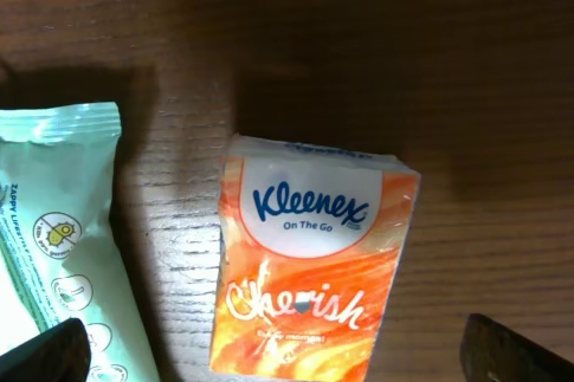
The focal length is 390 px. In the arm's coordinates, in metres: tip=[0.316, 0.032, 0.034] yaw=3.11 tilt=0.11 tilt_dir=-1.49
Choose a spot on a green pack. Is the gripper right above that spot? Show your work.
Green pack: at (7, 261)
Going straight down, the gripper lands at: (269, 314)
Gap right in the image: about -0.075 m
Gap up in the image: about 0.015 m
Image right, in the arm's axes = (cos(yaw), sin(yaw)) = (cos(3.11), sin(3.11)) = (-1.000, 0.032)
Image up, in the arm's axes = (-sin(yaw), cos(yaw)) = (-0.032, -1.000)
Move = gap right * image right + gap up * image up = -0.075 * (-1.000, 0.032) + 0.015 * (-0.032, -1.000) = (0.075, -0.017) m
Target = tip + move = (0.316, 0.032) + (0.075, -0.017) = (0.391, 0.015) m
Distance to move = sqrt(0.075^2 + (-0.017)^2) = 0.077 m
Lined up (within 0.02 m)? 0.077 >= 0.02, so no
